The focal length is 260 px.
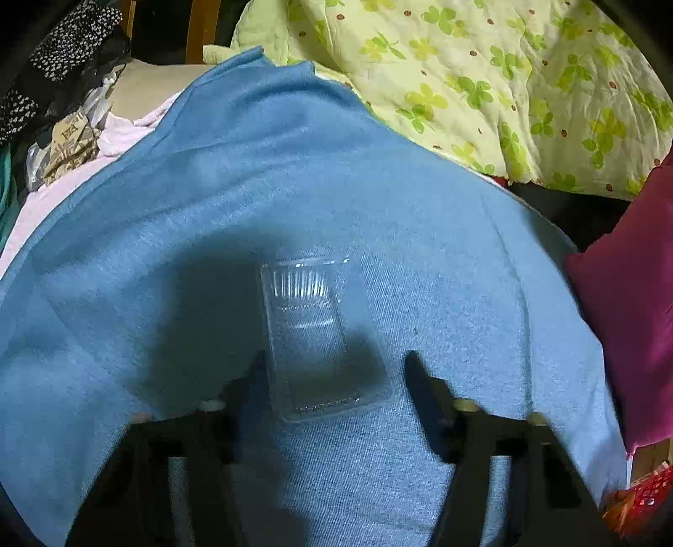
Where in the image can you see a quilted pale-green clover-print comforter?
(505,76)

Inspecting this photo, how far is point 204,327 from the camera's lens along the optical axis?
5.44 inches

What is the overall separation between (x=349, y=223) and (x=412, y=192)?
0.11 meters

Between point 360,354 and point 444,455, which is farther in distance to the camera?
point 360,354

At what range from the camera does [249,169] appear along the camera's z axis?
0.23 m

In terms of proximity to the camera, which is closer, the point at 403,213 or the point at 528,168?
the point at 403,213

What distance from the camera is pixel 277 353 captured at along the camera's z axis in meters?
0.14

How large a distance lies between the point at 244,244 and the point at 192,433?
0.14m

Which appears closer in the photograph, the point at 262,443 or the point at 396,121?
the point at 262,443

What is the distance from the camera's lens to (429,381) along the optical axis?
0.09m

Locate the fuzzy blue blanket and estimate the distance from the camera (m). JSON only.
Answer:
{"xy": [210, 201], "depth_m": 0.191}

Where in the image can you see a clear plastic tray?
(322, 336)

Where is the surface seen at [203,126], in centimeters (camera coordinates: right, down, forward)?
(-16.9, -20.9, 25.1)

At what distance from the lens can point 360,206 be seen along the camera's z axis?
234 millimetres

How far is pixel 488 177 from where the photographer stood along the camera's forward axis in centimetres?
49.3

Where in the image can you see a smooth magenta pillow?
(630, 319)

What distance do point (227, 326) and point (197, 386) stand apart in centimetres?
4.1

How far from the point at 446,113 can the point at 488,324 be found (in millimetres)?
504

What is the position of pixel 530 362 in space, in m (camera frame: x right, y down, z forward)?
(0.167, 0.063, 0.168)

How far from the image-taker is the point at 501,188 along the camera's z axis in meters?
0.44

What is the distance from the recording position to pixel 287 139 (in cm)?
27.7
